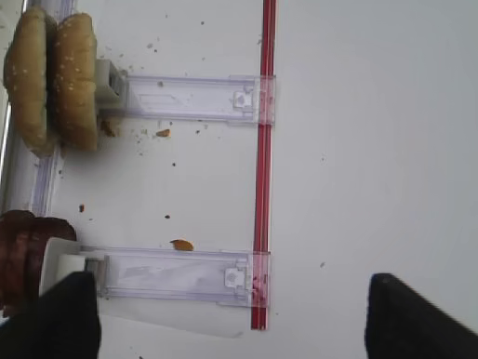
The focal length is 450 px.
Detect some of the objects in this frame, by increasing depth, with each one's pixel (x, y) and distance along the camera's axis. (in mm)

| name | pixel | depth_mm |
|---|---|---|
| sesame bun | [25, 62] | 257 |
| sesame bun | [73, 89] | 273 |
| clear plastic rail | [238, 279] | 324 |
| clear plastic rail | [232, 99] | 352 |

